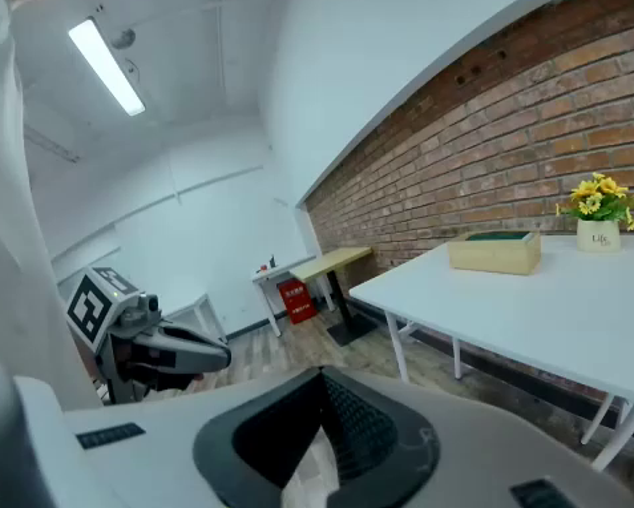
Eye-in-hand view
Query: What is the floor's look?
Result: Wood-plank style
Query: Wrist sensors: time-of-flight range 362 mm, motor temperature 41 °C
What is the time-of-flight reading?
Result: The time-of-flight range reads 362 mm.
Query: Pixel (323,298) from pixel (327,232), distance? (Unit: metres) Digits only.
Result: 1.09
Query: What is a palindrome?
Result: A palindrome is a word or phrase that reads the same forwards and backwards.
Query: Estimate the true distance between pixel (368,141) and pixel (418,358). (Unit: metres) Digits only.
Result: 1.47
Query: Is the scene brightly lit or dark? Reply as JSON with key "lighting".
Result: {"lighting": "bright"}
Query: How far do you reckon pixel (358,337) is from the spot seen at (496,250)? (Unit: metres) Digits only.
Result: 1.51
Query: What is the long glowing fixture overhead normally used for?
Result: Lighting the room
